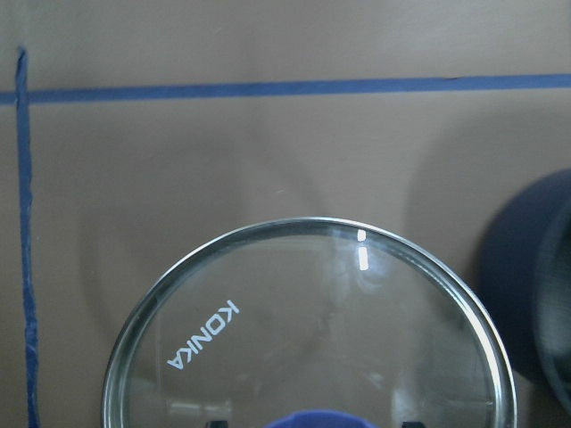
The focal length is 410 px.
**Question:** Can you measure point x=569, y=135 to point x=465, y=406 in centimeters? No need to be exact. Just the number.
**Answer:** 21

**Question:** Tell me the distance from the camera to point x=569, y=135. In centimeters, please. No need to be exact. Just the number.
**Answer:** 29

**Question:** Tell me the distance from the camera to point x=116, y=251. In centimeters, please. No need to be exact. Just the number.
**Answer:** 30

**Question:** Any idea how far point x=116, y=251 is from point x=17, y=237 in centimeters? No need to be exact. Just the number.
**Answer:** 7

**Question:** does the camera sit more than 10 centimetres from point x=17, y=237
Yes or no?
**Answer:** yes

**Question:** Depth reading at point x=465, y=406 in centimeters? No need to be exact. Just the number.
**Answer:** 20

